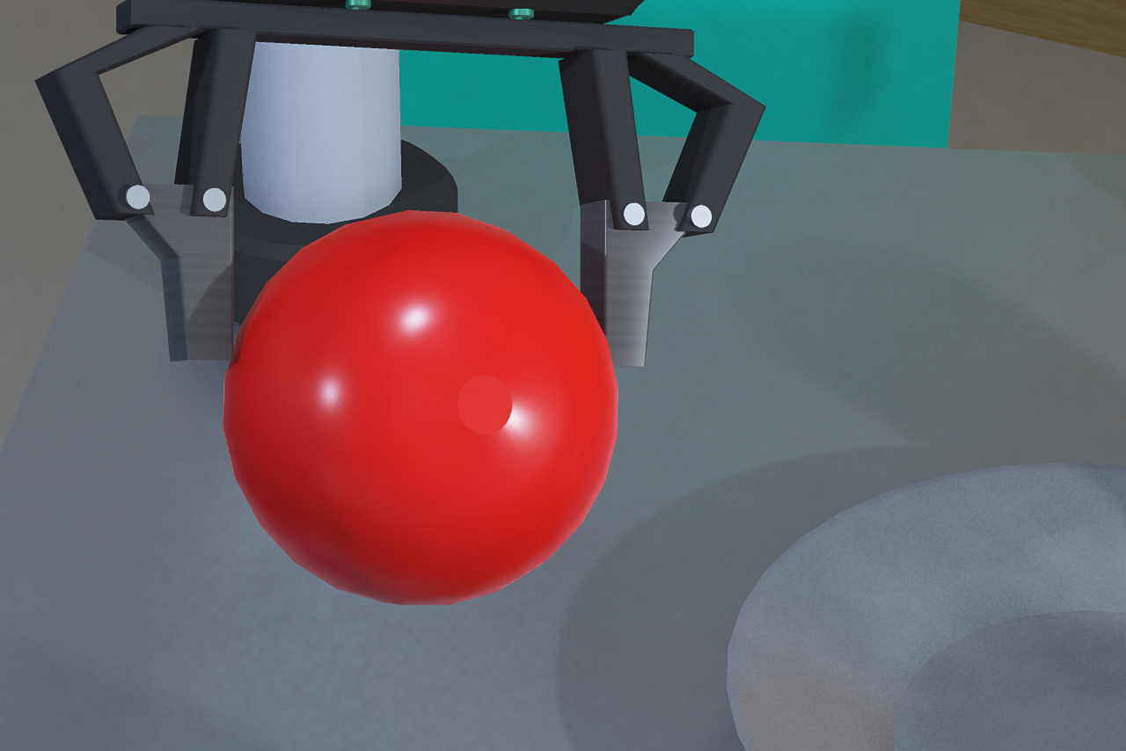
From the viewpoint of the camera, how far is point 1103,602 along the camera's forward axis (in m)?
0.878

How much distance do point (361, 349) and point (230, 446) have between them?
0.041 meters

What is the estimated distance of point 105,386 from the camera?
978 mm

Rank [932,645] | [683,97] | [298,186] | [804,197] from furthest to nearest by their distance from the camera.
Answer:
[804,197], [298,186], [932,645], [683,97]

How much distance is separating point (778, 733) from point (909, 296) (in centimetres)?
26.4

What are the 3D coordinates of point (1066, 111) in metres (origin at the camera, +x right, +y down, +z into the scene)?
(0.521, -0.273, 3.181)

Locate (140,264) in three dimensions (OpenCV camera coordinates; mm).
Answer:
(-143, -38, 1044)

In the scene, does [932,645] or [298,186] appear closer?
[932,645]

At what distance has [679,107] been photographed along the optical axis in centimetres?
228.3

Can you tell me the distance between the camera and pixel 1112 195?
1.092 metres

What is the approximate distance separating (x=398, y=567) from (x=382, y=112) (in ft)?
1.380

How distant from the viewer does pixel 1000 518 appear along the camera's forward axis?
891 millimetres

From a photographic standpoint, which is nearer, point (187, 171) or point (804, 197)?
point (187, 171)

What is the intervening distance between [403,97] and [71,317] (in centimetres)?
129.4

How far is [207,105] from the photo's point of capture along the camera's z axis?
593 millimetres

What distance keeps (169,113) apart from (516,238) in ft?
8.515

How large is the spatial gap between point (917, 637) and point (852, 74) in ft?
4.701

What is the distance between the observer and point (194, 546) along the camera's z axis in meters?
0.905

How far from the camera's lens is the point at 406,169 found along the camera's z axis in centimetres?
103.0

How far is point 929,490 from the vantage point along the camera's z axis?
89.2 cm

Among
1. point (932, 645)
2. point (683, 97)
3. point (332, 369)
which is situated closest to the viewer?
point (332, 369)

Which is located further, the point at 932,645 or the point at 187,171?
the point at 932,645

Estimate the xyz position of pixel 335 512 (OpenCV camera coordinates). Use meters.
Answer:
(-0.043, 0.026, 0.580)
